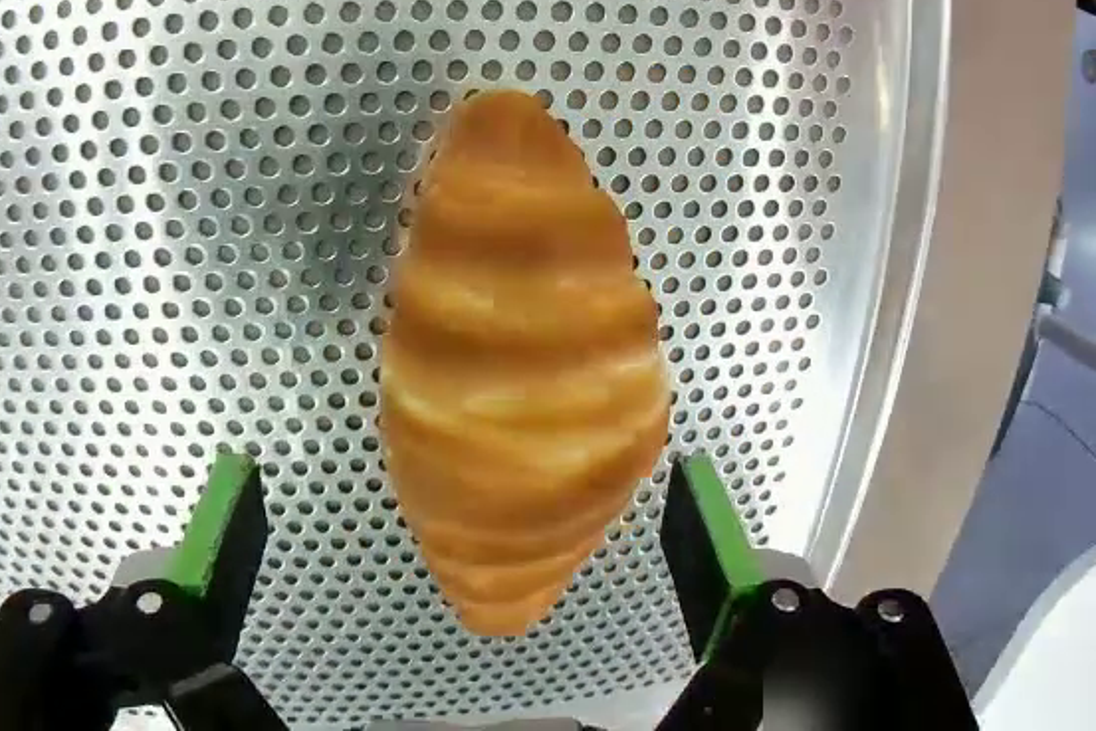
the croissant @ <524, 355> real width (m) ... 0.06
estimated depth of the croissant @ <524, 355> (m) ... 0.14
